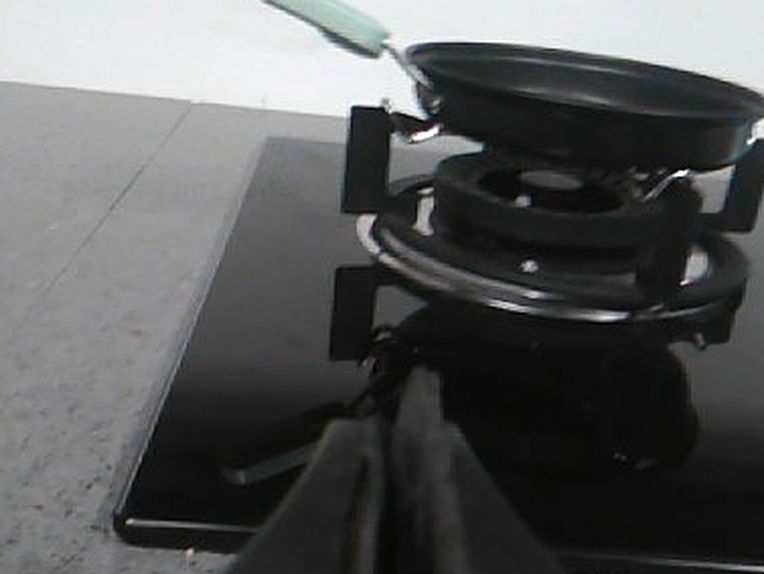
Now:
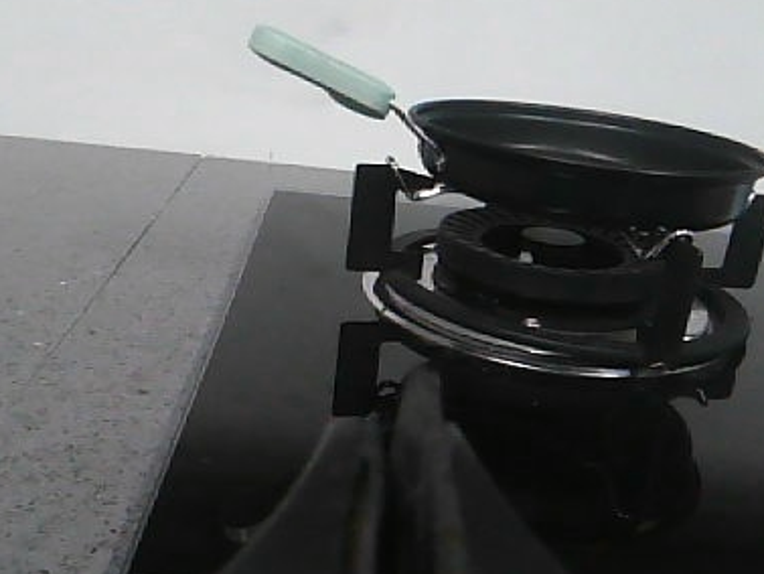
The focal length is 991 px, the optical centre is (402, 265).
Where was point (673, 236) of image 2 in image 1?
[672, 178]
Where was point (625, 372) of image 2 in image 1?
[623, 314]
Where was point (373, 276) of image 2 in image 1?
[369, 220]
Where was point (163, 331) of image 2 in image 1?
[157, 274]
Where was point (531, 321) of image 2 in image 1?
[529, 264]
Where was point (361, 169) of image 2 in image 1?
[356, 111]
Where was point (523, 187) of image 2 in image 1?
[523, 127]
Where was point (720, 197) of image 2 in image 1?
[720, 139]
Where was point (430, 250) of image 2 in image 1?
[427, 194]
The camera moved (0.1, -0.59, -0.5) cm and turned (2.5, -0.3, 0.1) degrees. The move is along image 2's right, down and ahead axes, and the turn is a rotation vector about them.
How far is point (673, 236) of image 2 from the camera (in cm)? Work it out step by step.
Match in image 1: (672, 178)
Lens distortion: small
Without the rotation = (672, 178) rotated by (-2.5, 0.3, -0.1) degrees = (677, 221)
Shift in y = 221 − 236 = -15 px
Pixels from centre = 221 − 265 = -44 px
Depth = (focal length × move down − pixels from centre × move ahead) / shift = (991 × (-0.59) − (-44) × (-0.5)) / (-15) = (-584.69 − 22) / (-15) = -606.69 / (-15) = 40.4 cm
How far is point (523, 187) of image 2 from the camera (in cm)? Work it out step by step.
Match in image 1: (523, 127)
Lens distortion: small
Without the rotation = (523, 127) rotated by (-2.5, 0.3, -0.1) degrees = (527, 171)
Shift in y = 171 − 187 = -16 px
Pixels from centre = 171 − 265 = -94 px
Depth = (focal length × move down − pixels from centre × move ahead) / shift = (991 × (-0.59) − (-94) × (-0.5)) / (-16) = (-584.69 − 47) / (-16) = -631.69 / (-16) = 39.5 cm
